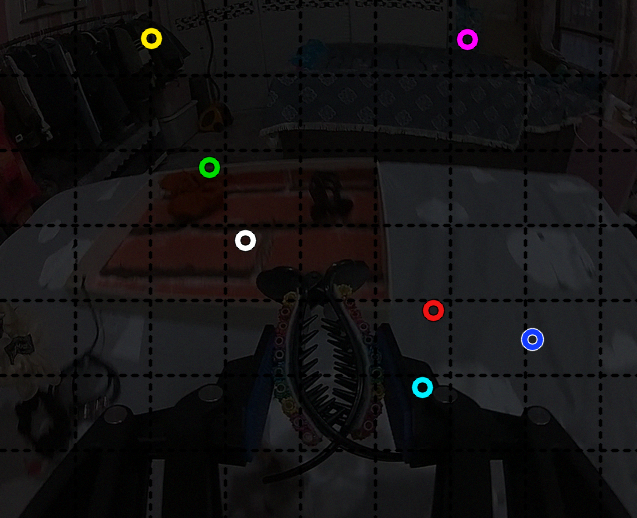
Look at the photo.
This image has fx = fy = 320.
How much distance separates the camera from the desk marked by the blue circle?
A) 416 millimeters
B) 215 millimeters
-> B
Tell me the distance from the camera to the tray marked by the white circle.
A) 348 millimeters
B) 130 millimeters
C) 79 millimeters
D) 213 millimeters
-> A
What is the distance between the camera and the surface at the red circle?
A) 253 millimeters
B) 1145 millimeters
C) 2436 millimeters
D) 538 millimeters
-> A
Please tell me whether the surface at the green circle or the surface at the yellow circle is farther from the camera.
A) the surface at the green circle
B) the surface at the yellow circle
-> B
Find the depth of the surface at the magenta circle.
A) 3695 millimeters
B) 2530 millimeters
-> B
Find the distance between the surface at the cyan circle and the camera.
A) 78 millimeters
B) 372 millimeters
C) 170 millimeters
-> A
